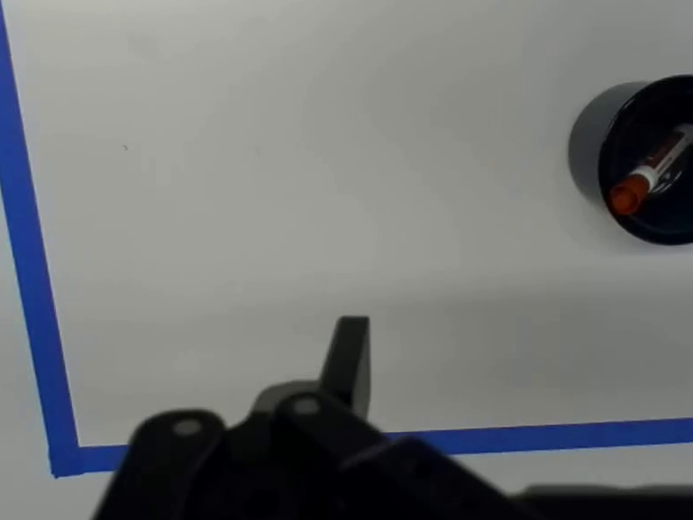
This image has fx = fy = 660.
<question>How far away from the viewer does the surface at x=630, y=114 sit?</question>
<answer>37.4 centimetres from the camera.</answer>
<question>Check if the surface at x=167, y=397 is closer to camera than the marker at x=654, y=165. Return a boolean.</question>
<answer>False</answer>
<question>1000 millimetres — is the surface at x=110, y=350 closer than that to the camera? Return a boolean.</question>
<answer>True</answer>
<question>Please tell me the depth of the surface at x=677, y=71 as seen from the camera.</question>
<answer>It's roughly 45.3 centimetres from the lens.</answer>
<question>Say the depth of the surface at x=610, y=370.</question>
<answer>51.9 centimetres, roughly.</answer>
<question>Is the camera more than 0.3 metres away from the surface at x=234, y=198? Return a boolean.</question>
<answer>True</answer>
